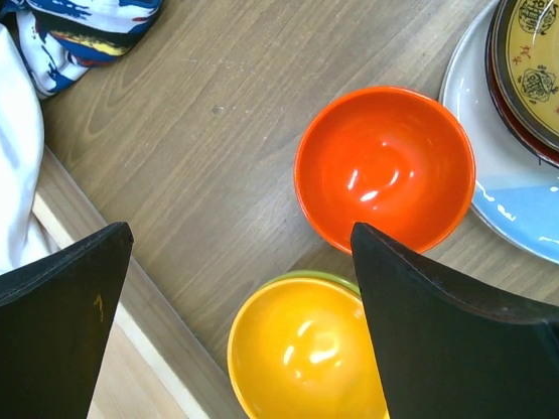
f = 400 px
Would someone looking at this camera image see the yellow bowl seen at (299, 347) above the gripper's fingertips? no
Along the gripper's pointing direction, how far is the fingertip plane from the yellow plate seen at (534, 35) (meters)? about 0.145 meters
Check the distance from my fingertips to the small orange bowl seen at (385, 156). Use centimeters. about 16.4 centimeters
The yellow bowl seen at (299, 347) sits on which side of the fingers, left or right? right
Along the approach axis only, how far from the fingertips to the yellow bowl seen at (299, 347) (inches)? about 0.3 inches
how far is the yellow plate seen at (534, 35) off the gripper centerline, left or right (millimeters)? right: 180 millimeters
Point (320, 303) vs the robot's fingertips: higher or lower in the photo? lower
